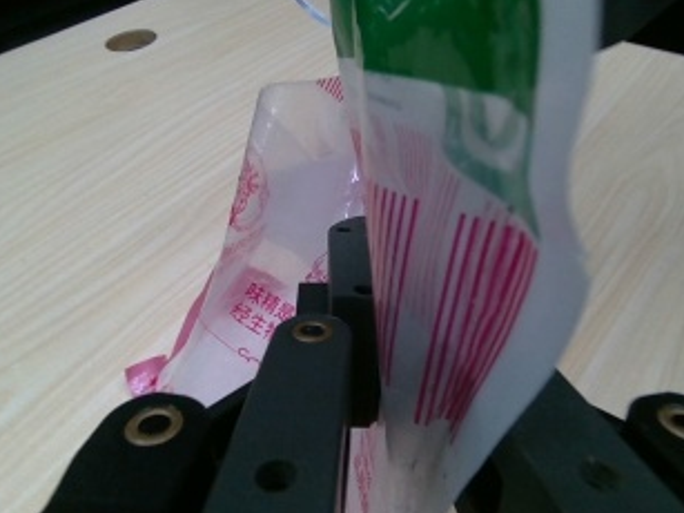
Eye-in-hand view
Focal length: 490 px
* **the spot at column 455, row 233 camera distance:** 0.06 m
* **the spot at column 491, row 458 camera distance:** 0.06 m
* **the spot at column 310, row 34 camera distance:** 0.46 m
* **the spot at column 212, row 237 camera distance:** 0.28 m
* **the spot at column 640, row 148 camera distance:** 0.32 m
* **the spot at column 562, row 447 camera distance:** 0.05 m
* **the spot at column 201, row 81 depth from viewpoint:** 0.41 m
